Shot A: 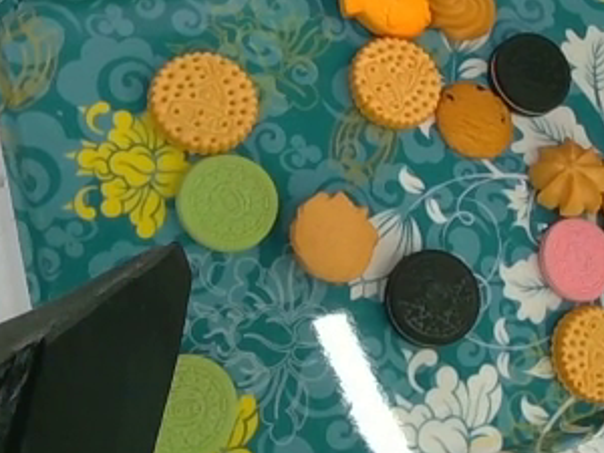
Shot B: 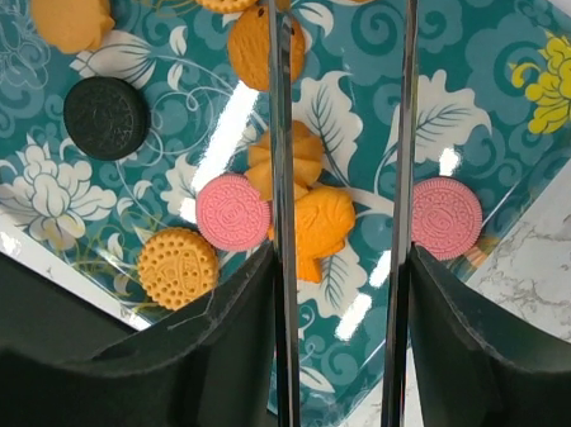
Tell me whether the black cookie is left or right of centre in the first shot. right
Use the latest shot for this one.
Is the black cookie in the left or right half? left
